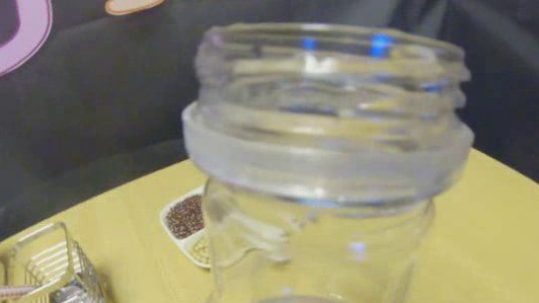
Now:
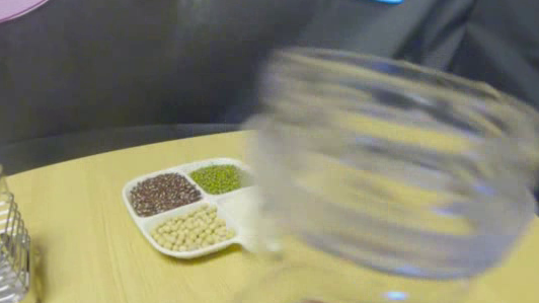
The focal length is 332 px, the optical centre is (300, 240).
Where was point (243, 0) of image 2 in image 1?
[225, 14]
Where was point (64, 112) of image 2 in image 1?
[87, 147]
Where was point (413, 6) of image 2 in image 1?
out of view
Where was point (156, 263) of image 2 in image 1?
[198, 275]
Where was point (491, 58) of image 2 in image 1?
[479, 24]
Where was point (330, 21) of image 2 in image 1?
[311, 18]
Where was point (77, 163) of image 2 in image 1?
[113, 194]
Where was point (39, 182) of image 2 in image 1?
[86, 218]
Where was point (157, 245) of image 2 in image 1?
[196, 261]
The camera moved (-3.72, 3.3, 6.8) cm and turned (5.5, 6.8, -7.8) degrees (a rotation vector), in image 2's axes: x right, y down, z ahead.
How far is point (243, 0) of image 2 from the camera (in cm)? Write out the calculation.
In image 1: (225, 14)
Lens distortion: too large to triangulate
Depth by eye ≈ 42.4 cm
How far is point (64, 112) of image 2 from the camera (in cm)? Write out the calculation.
In image 1: (87, 147)
Lens distortion: too large to triangulate
Depth by eye ≈ 39.4 cm
